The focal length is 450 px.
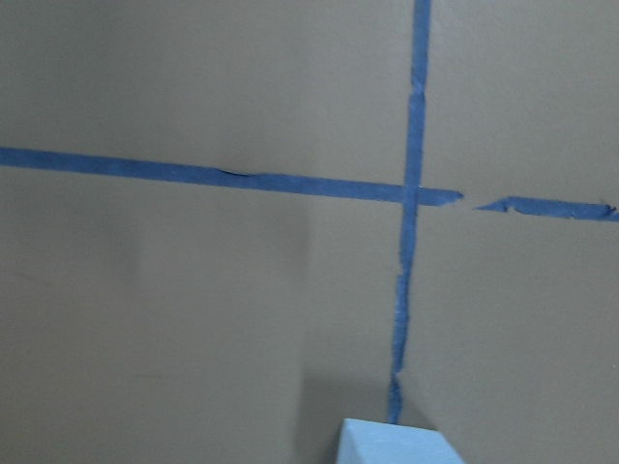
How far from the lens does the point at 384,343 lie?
0.879ft

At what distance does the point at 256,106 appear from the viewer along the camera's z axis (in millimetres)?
257

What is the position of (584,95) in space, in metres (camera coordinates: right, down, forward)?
(0.167, -0.085, 0.272)

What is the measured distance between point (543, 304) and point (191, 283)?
21.1cm

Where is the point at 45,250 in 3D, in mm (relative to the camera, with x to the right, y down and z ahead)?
(-147, 9, 250)

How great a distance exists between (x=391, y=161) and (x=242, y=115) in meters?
0.090

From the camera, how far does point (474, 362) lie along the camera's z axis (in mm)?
273

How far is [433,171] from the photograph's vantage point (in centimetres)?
26.6

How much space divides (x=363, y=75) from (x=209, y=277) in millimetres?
147

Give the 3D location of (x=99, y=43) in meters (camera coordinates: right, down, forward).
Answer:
(-0.117, -0.106, 0.249)

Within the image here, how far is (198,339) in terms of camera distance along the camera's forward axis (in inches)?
10.21

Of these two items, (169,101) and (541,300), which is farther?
(541,300)

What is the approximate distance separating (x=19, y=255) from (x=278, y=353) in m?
0.154

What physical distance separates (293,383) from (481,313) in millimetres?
120

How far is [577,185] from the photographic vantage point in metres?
0.274

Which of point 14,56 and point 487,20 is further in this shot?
point 487,20

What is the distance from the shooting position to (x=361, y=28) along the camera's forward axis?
0.259m

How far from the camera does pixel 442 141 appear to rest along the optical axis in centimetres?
26.6

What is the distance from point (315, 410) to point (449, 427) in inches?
3.24

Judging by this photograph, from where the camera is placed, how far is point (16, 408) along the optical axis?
25.2 centimetres
